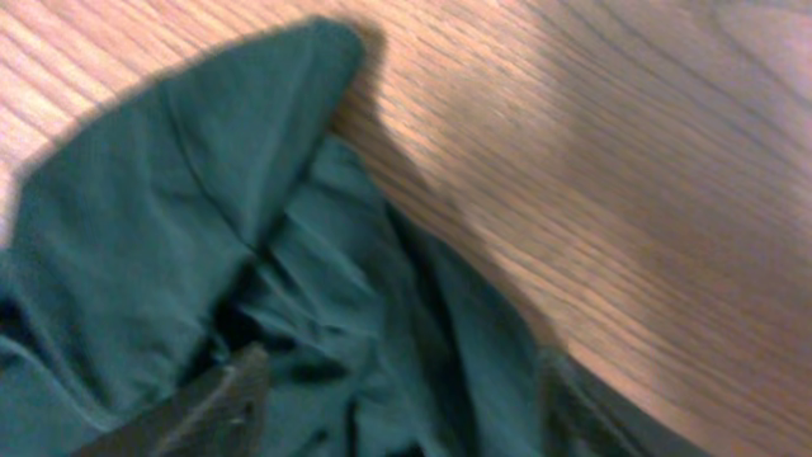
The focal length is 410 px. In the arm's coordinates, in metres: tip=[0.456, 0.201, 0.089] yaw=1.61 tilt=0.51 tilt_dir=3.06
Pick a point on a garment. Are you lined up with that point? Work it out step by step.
Garment: pixel (212, 235)
Going straight down, the gripper lands at: (389, 321)
Error right in the image ≈ -0.079 m
Error up in the image ≈ 0.037 m
Image right, in the arm's axes = (cos(yaw), sin(yaw)) = (cos(1.61), sin(1.61)) = (-0.039, 0.999)
Image up, in the arm's axes = (-sin(yaw), cos(yaw)) = (-0.999, -0.039)
Move = error right × image right + error up × image up = -0.079 × (-0.039, 0.999) + 0.037 × (-0.999, -0.039) = (-0.034, -0.080) m
New position = tip + move = (0.456, 0.201) + (-0.034, -0.080) = (0.422, 0.121) m
Length of the move = √((-0.034)² + (-0.080)²) = 0.087 m
Lined up (within 0.02 m)? 0.087 ≥ 0.02, so no
